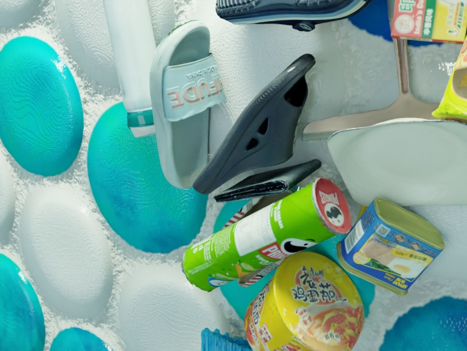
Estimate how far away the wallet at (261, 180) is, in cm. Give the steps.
Edge pixels: (214, 197), (315, 171)
Actual span across the line of sight ≈ 13.9 cm
Span in pixels = sqrt((315 - 214)^2 + (197 - 171)^2) = 104 px
Focal length ≈ 550 px
Depth = focal length * actual span / span in pixels = 550 * 13.9 / 104 = 73.5 cm
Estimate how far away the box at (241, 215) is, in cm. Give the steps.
Edge pixels: (253, 198), (253, 283)
Actual span across the line of sight ≈ 11.8 cm
Span in pixels = 283 - 198 = 85 px
Depth = focal length * actual span / span in pixels = 550 * 11.8 / 85 = 76.4 cm
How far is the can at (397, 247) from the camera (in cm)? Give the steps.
Edge pixels: (362, 207), (436, 257)
Actual span across the line of sight ≈ 10.8 cm
Span in pixels = sqrt((436 - 362)^2 + (257 - 207)^2) = 89 px
Depth = focal length * actual span / span in pixels = 550 * 10.8 / 89 = 66.7 cm
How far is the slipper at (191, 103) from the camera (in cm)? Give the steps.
Edge pixels: (170, 32), (191, 187)
Actual span across the line of sight ≈ 21.9 cm
Span in pixels = sqrt((191 - 170)^2 + (187 - 32)^2) = 156 px
Depth = focal length * actual span / span in pixels = 550 * 21.9 / 156 = 77.2 cm
